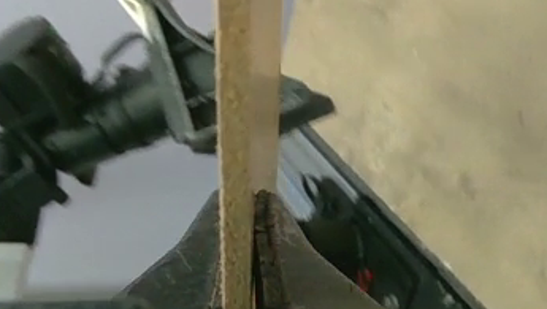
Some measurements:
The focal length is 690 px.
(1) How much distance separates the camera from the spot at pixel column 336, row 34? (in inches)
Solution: The camera is 29.7 in from the spot at pixel column 336, row 34.
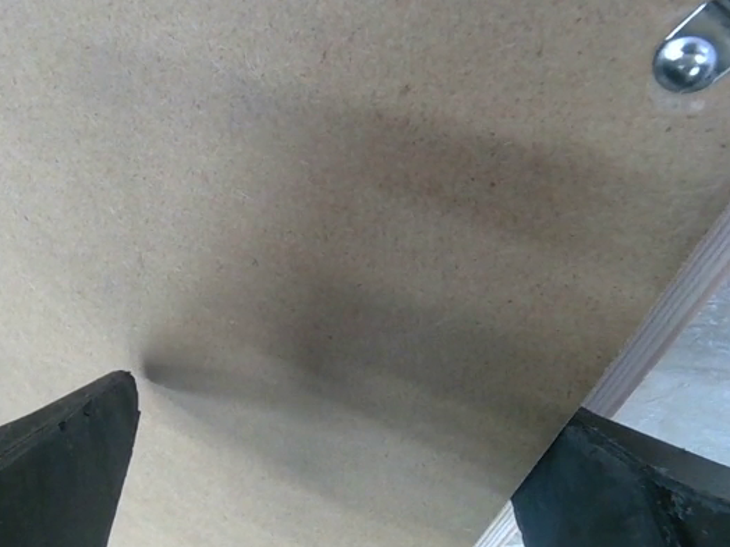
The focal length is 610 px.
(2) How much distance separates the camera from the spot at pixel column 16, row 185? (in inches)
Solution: The camera is 5.7 in from the spot at pixel column 16, row 185.
